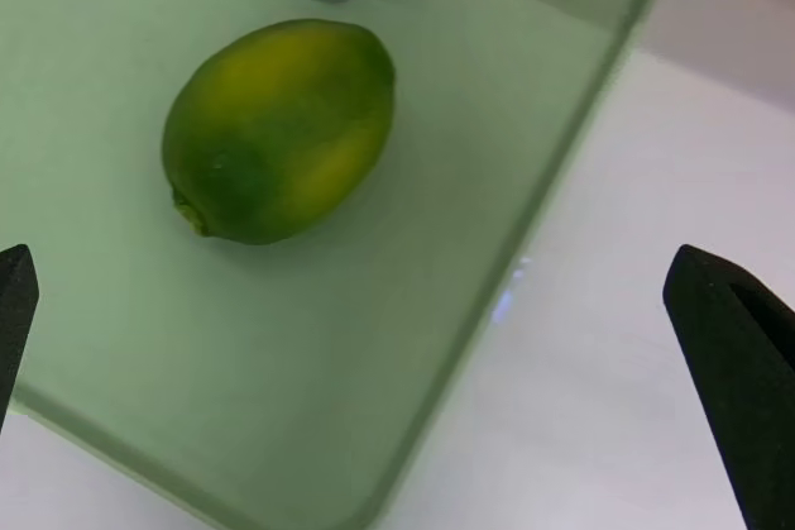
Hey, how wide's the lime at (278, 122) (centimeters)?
8.5 cm
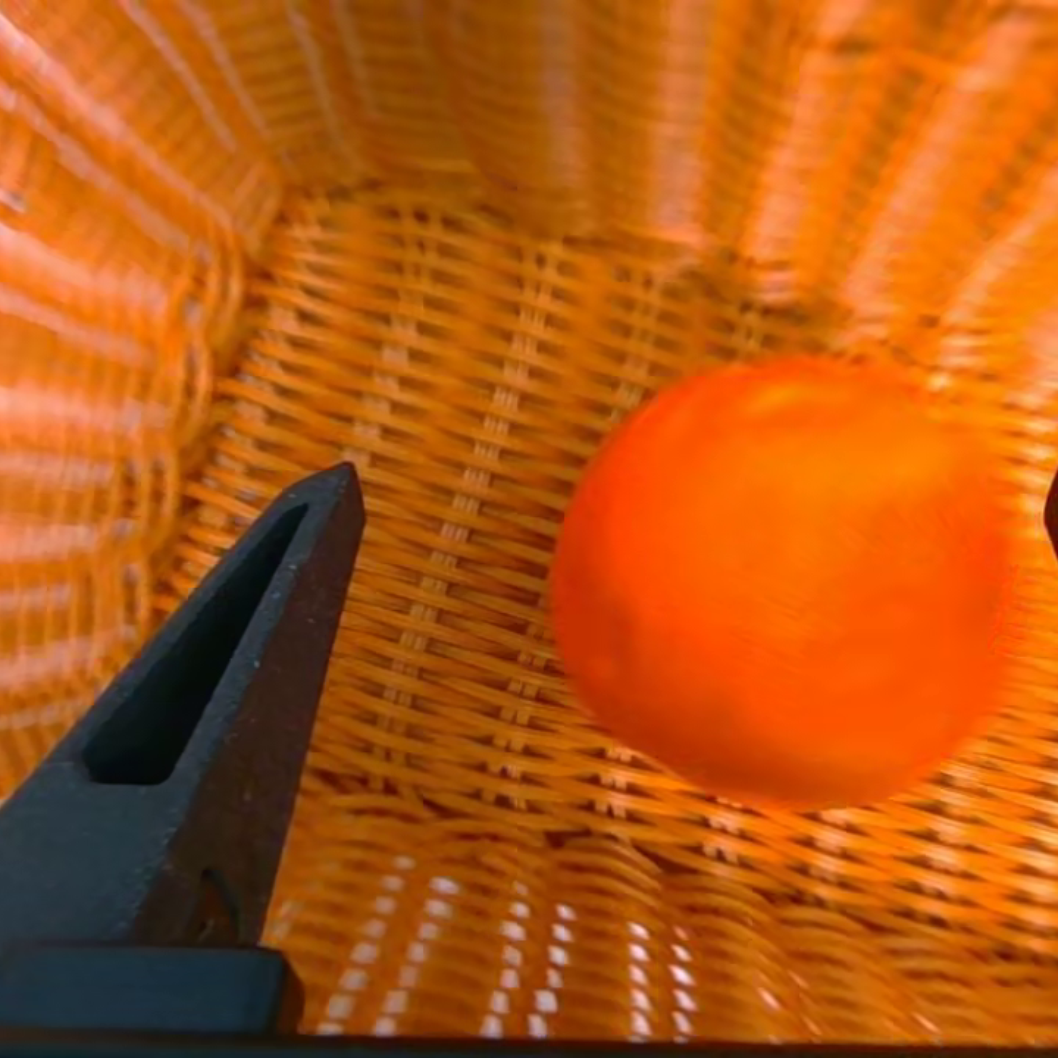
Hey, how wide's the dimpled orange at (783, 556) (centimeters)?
6.9 cm
